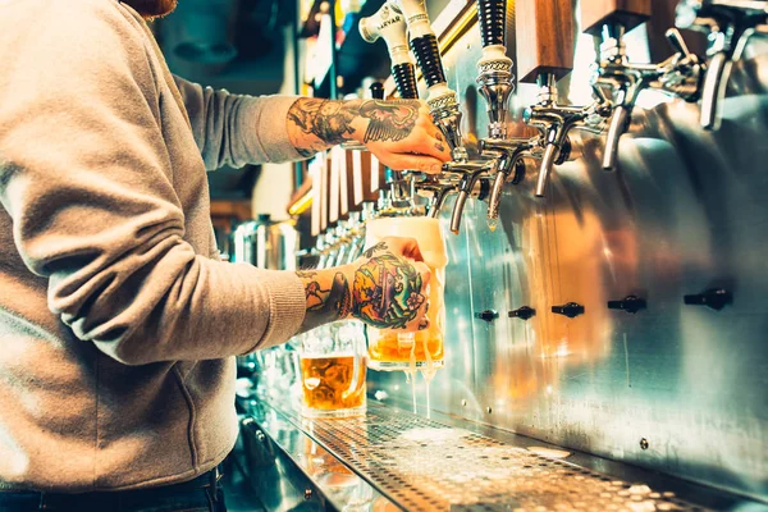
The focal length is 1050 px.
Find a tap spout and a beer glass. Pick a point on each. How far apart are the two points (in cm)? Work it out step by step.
Tap spout: pixel (507, 165), depth ≈ 120.8 cm
Beer glass: pixel (423, 339), depth ≈ 122.0 cm
Gap across the image ≈ 22.3 cm
Depth gap = 122.0 - 120.8 = 1.2 cm
Straight-line distance = sqrt(gap across the image^2 + depth gap^2) = sqrt(22.3^2 + 1.2^2) = 22.3 cm
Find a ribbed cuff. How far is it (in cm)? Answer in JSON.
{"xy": [282, 306], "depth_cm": 102.2}
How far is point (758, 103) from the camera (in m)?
0.988
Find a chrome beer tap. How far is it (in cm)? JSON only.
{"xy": [561, 123], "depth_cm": 110.0}
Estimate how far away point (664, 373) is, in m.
1.090
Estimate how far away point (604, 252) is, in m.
1.179
